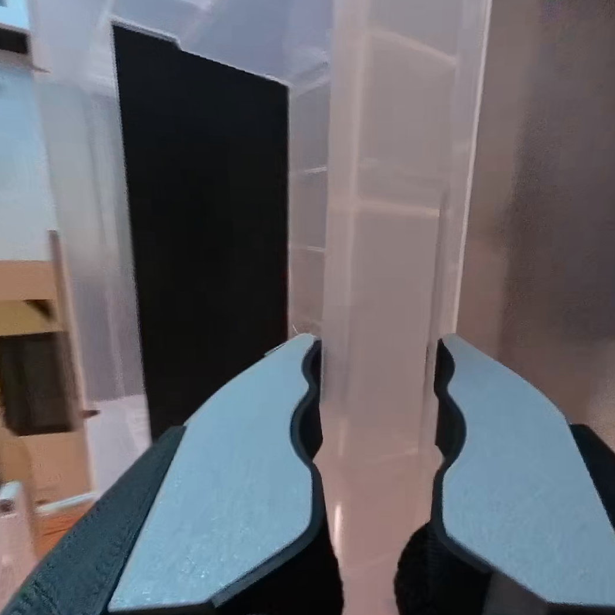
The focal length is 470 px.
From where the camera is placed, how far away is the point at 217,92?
235mm

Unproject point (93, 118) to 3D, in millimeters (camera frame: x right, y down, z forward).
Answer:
(-115, -101, 310)

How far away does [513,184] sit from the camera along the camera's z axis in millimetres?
143

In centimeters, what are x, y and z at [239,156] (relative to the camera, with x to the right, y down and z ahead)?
(-2.8, -6.7, 24.1)

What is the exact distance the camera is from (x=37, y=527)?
0.429m

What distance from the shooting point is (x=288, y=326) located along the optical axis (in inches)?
10.27

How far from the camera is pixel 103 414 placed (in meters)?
0.346

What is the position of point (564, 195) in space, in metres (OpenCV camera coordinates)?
(0.072, -0.030, 0.127)

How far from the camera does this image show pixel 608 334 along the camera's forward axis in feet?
0.377

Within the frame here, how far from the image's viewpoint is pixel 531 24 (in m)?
0.138

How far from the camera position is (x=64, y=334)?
228.0cm

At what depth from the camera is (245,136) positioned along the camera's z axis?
24.1cm
